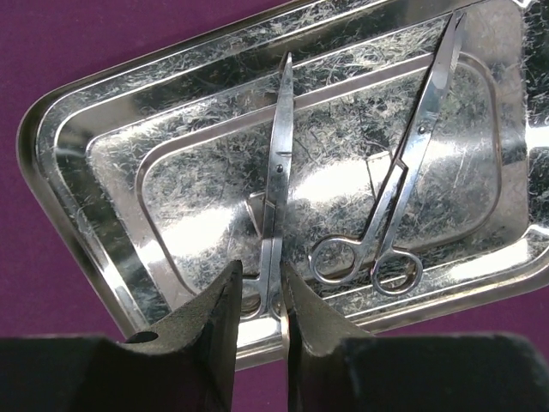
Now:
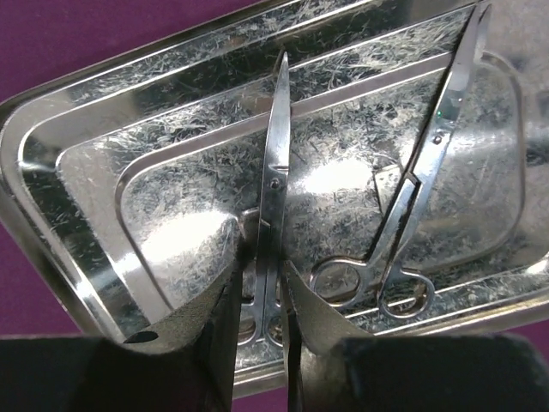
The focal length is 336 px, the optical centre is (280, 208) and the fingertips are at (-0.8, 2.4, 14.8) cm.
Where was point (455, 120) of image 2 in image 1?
[437, 112]
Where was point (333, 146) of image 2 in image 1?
[330, 135]
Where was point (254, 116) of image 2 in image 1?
[261, 108]
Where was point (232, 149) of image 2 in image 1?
[242, 138]
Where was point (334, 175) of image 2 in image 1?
[332, 161]
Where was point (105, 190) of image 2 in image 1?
[128, 174]
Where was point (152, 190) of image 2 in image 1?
[170, 174]
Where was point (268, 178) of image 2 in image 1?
[274, 163]
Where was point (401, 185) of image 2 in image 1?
[391, 171]
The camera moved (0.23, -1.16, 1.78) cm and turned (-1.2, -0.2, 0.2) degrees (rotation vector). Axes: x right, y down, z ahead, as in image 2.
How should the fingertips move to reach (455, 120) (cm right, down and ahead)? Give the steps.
Same point in image 1: (437, 112)
Lens distortion: small
With the camera's turn undone = (437, 112) rotated by (1.2, 0.2, -0.2) degrees = (439, 104)
Disparity in x = 439 - 455 = -16 px
Pixels from centre = 439 - 280 = 159 px
Depth = (focal length * move right - pixels from centre * move ahead) / disparity = (336 * 0.23 - 159 * 1.78) / (-16) = (77.28 - 283.02) / (-16) = -205.74 / (-16) = 12.9 cm
Right of the camera = (x - centre x) * depth / focal length = (455 - 280) * 12.9 / 336 = 6.7 cm
Down from the camera = (y - centre y) * depth / focal length = (120 - 208) * 12.9 / 336 = -3.4 cm
From the fingertips = (right, down, depth) - fingertips = (6.7, -3.4, 12.9) - (-0.8, 2.4, 14.8) = (7.5, -5.8, -1.9) cm
Between the fingers? no
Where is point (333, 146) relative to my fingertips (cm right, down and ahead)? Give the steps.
Same point in image 1: (330, 135)
Lens distortion: small
With the camera's turn undone = (330, 135) rotated by (1.2, 0.2, -0.2) degrees = (331, 127)
Disparity in y = 127 - 146 = -19 px
Pixels from centre = 127 - 208 = -81 px
Depth = (focal length * move down - pixels from centre * move ahead) / disparity = (336 * (-1.16) - (-81) * 1.78) / (-19) = (-389.76 - (-144.18)) / (-19) = -245.58 / (-19) = 12.9 cm
Right of the camera = (x - centre x) * depth / focal length = (333 - 280) * 12.9 / 336 = 2.0 cm
Down from the camera = (y - centre y) * depth / focal length = (146 - 208) * 12.9 / 336 = -2.4 cm
From the fingertips = (right, down, depth) - fingertips = (2.0, -2.4, 12.9) - (-0.8, 2.4, 14.8) = (2.8, -4.8, -1.9) cm
Between the fingers? no
